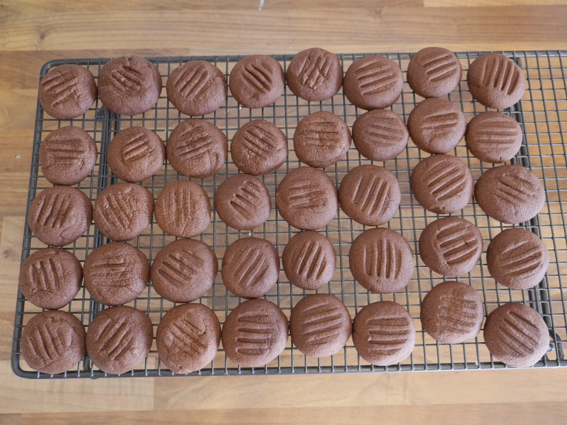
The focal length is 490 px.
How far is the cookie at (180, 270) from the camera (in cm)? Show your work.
Edge pixels: (150, 269), (217, 269)
Actual span ≈ 5.2 cm
Apparent span = 217 − 150 = 67 px
Distance from the camera = focal length × actual span ÷ apparent span = 490 × 5.2 ÷ 67 = 38.0 cm
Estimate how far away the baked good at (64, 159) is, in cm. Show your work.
Edge pixels: (68, 126), (68, 185)
Actual span ≈ 4.9 cm
Apparent span = 185 − 126 = 59 px
Distance from the camera = focal length × actual span ÷ apparent span = 490 × 4.9 ÷ 59 = 40.7 cm
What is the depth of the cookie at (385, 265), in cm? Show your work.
Edge pixels: (381, 227), (381, 294)
Actual span ≈ 5.2 cm
Apparent span = 294 − 227 = 67 px
Distance from the camera = focal length × actual span ÷ apparent span = 490 × 5.2 ÷ 67 = 38.0 cm
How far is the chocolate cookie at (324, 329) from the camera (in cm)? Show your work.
Edge pixels: (320, 293), (320, 357)
Actual span ≈ 4.8 cm
Apparent span = 357 − 293 = 64 px
Distance from the camera = focal length × actual span ÷ apparent span = 490 × 4.8 ÷ 64 = 36.8 cm
